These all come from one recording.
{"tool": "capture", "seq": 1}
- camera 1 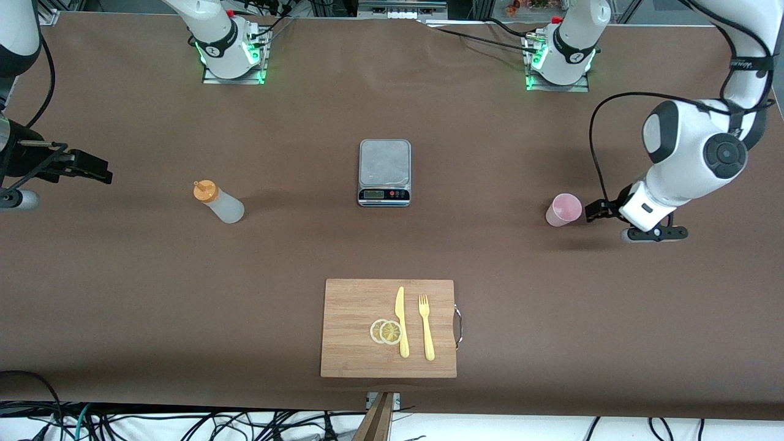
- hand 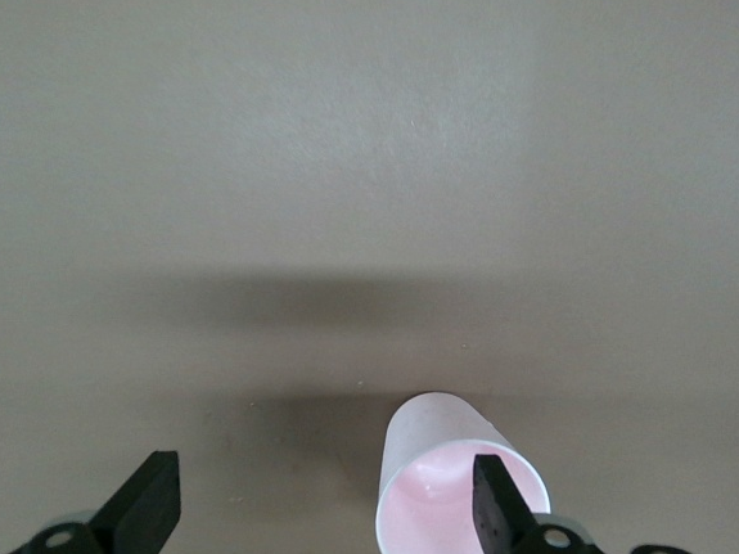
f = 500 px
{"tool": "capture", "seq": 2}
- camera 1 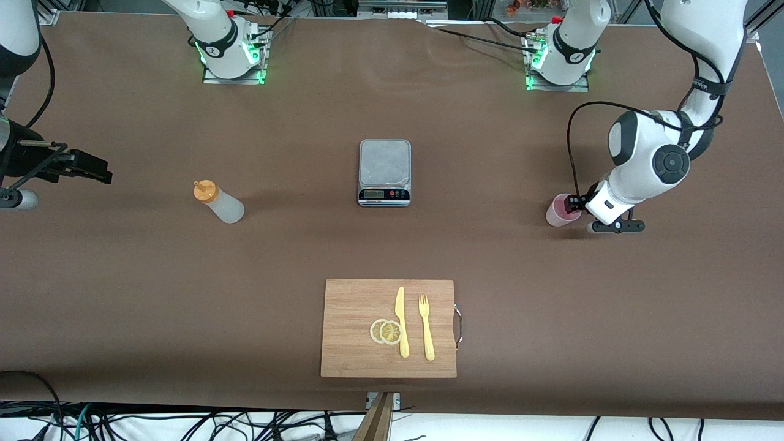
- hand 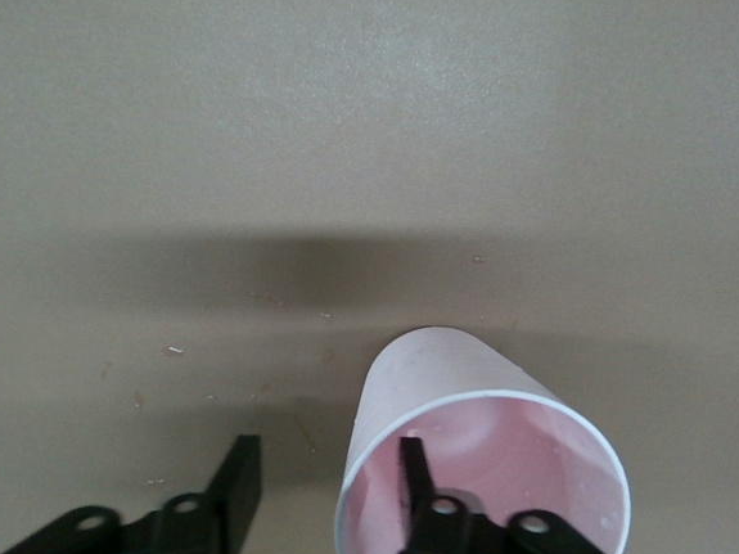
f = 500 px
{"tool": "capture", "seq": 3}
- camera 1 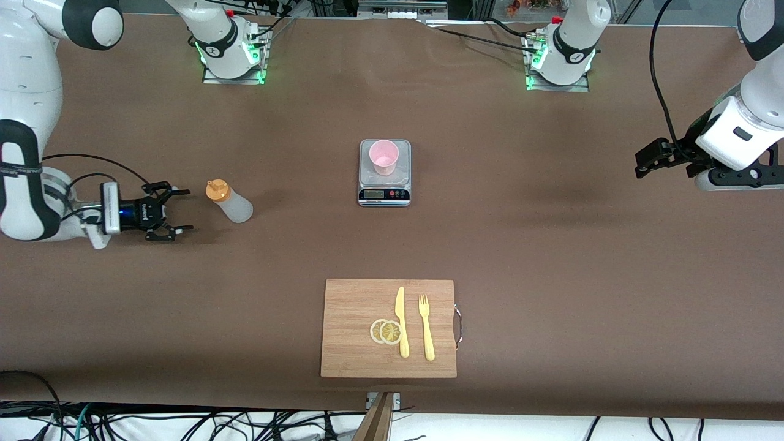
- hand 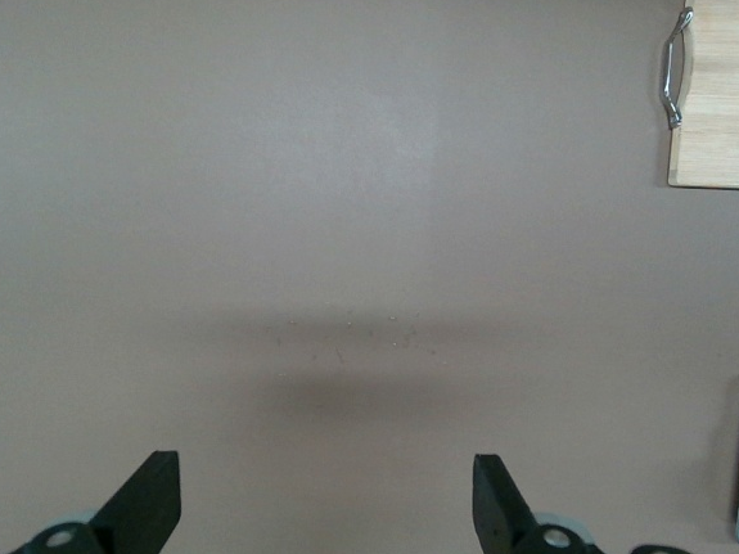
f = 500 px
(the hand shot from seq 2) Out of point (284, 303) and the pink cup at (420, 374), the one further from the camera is point (284, 303).
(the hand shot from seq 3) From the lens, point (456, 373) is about 0.557 m away.
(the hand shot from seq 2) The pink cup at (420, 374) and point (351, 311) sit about 0.056 m from each other.
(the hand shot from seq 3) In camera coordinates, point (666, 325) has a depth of 0.553 m.
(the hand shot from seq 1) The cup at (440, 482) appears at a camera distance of 0.291 m.
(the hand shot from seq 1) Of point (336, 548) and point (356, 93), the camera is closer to point (356, 93).
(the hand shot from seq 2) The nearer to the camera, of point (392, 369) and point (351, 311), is point (392, 369).
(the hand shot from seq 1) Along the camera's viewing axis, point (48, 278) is 0.270 m out.
